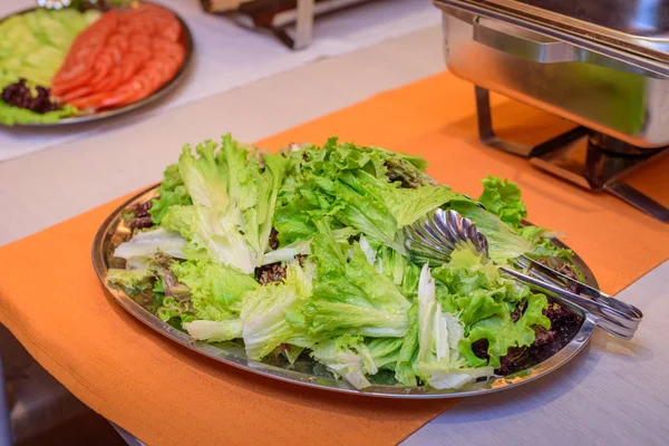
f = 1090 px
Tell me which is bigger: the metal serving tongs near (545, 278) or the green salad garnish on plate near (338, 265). The green salad garnish on plate
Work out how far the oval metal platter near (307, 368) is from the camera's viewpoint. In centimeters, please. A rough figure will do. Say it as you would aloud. Eighty-seven centimetres
